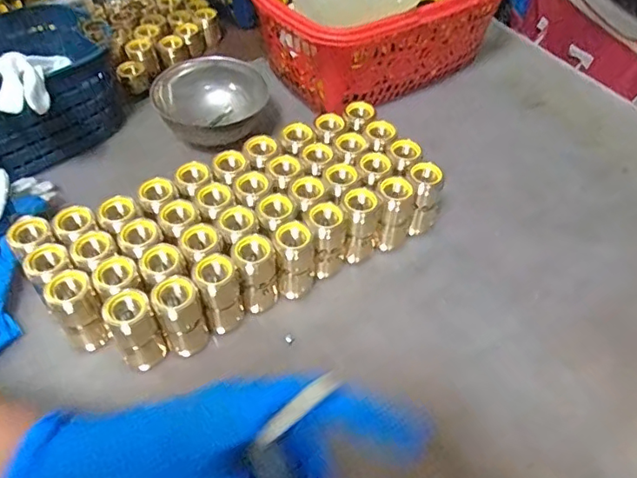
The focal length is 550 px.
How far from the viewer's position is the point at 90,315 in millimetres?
381

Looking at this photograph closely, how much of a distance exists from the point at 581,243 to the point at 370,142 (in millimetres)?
202

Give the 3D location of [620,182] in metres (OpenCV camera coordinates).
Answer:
(0.286, -0.053, 0.523)

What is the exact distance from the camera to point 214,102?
56.5 cm

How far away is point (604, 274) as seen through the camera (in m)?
0.452

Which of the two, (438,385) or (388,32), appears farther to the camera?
(388,32)

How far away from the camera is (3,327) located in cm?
39.3

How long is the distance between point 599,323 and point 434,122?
0.273 meters

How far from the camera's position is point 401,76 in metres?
0.592

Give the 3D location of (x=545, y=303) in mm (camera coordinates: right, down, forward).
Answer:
(182, 52, 439)

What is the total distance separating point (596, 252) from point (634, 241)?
0.128 ft

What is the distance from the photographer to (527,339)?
420 millimetres

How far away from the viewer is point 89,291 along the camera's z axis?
0.376 m

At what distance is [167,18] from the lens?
2.020 ft

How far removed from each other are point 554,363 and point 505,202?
0.154 m

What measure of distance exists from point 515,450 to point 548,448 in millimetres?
22

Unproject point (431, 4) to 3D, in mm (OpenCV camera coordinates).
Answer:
(110, -228, 542)

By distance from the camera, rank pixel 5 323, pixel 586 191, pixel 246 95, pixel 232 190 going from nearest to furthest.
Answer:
pixel 5 323 → pixel 232 190 → pixel 586 191 → pixel 246 95

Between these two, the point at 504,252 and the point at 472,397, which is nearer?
the point at 472,397

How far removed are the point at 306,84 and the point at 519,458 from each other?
39.7 cm

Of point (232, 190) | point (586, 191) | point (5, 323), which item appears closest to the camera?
point (5, 323)

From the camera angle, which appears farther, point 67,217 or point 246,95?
point 246,95

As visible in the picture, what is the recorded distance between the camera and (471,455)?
368 mm
